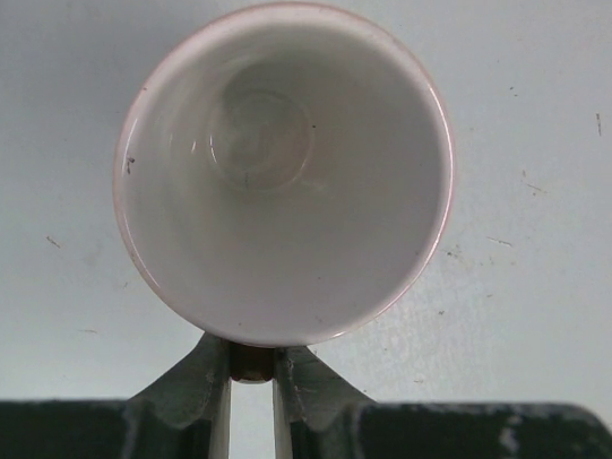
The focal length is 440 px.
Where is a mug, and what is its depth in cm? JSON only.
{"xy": [283, 169], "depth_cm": 16.6}
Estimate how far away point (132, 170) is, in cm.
8.6
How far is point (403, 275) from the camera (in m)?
0.101
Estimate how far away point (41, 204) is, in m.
0.171
